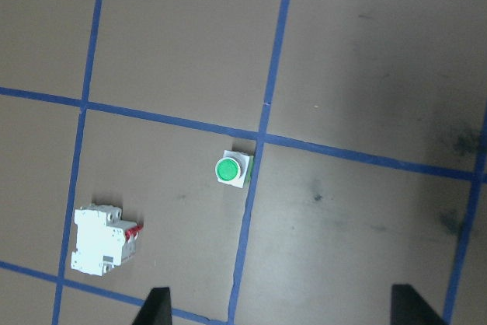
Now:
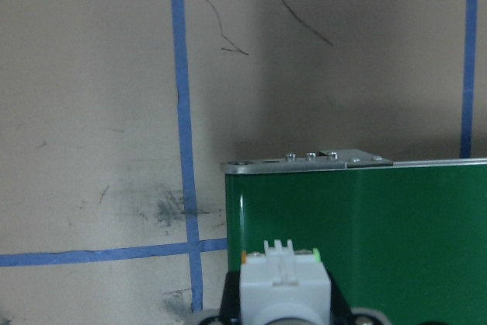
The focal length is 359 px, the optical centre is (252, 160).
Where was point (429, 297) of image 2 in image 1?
out of view
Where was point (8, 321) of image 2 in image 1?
[320, 198]
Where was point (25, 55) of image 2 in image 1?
[393, 13]
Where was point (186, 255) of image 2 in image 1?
[470, 183]
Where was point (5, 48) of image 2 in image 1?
[381, 6]
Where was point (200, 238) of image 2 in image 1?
[485, 171]
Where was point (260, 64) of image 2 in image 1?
out of view
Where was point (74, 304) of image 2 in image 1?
[372, 198]
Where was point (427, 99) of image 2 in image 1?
out of view
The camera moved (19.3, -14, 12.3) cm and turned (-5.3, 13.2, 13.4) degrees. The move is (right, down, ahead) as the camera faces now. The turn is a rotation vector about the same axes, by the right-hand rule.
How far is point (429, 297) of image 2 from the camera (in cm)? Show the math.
In image 1: out of view, so can't triangulate
Depth ≈ 25.4 cm
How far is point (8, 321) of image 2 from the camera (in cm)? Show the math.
In image 1: (320, 198)
Lens distortion: small
Corrected for the turn = (320, 198) rotated by (5.3, -13.2, -13.4) degrees = (240, 158)
Disparity in x = 240 - 8 = 232 px
Pixels from centre = 240 - 252 = -12 px
Depth = (focal length * move right - pixels from centre * move ahead) / disparity = (359 * 19.3 - (-12) * 12.3) / 232 = (6928.7 - (-147.6)) / 232 = 7076.3 / 232 = 30.5 cm
